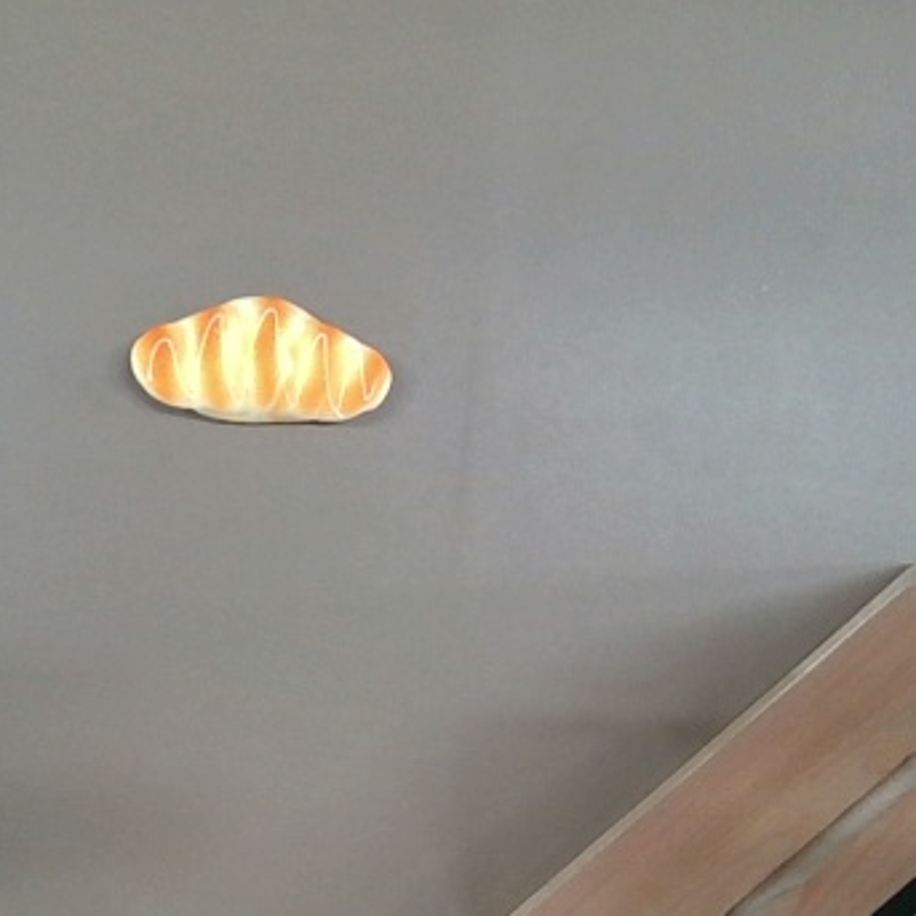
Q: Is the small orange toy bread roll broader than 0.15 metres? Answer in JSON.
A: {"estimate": false}
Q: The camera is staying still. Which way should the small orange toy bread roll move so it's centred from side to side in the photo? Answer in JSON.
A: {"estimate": "right"}
